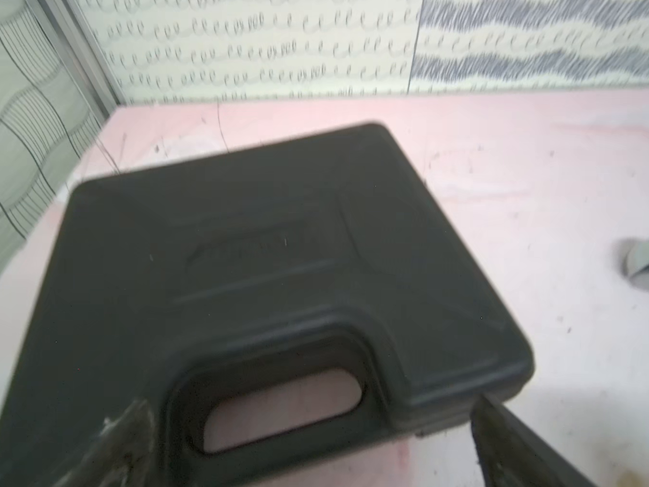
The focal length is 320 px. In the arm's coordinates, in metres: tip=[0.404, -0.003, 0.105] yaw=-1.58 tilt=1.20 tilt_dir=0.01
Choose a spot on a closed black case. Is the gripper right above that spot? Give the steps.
Closed black case: pixel (257, 275)
Where the gripper would land: (321, 452)
Gap right in the picture ≈ -0.031 m
Gap up in the picture ≈ 0.069 m
Picture right, in the arm's axes = (cos(yaw), sin(yaw)) = (cos(-1.58), sin(-1.58)) = (-0.009, -1.000)
Picture up, in the arm's axes = (-sin(yaw), cos(yaw)) = (1.000, -0.009)
Move = gap right × picture right + gap up × picture up = -0.031 × (-0.009, -1.000) + 0.069 × (1.000, -0.009) = (0.069, 0.030) m
Target = tip + move = (0.404, -0.003) + (0.069, 0.030) = (0.473, 0.027) m
Distance to move = √(0.069² + 0.030²) = 0.075 m
Lined up (within 0.02 m)? 0.075 ≥ 0.02, so no
